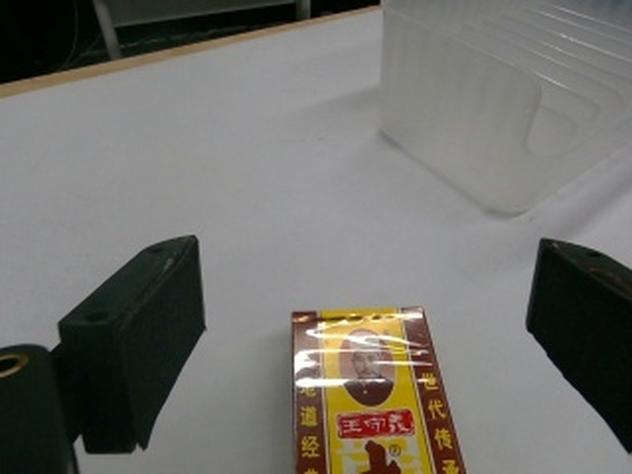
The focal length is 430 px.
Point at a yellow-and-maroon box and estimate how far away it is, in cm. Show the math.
Pixel: (374, 429)
Edge pixels: (296, 392), (444, 390)
Apparent span = sqrt((444 - 296)^2 + (392 - 390)^2) = 148 px
Actual span ≈ 5.7 cm
Depth = focal length * actual span / apparent span = 430 * 5.7 / 148 = 16.6 cm
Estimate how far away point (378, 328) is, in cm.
18.4
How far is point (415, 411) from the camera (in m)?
0.16
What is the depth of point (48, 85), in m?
0.36
